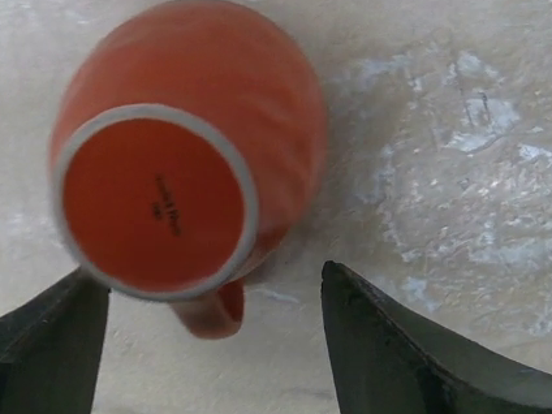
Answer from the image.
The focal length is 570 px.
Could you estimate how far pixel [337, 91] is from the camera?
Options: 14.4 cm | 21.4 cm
14.4 cm
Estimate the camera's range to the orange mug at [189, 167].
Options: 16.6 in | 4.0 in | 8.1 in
4.0 in
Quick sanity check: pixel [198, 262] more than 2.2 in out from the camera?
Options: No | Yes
Yes
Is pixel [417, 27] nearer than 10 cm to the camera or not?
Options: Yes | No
No
